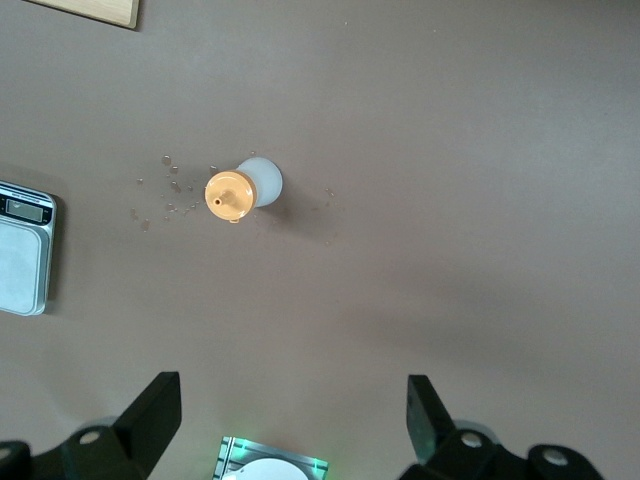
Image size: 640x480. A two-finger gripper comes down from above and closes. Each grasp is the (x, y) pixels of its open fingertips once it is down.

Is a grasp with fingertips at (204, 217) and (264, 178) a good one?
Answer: Yes

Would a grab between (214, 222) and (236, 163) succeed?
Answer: Yes

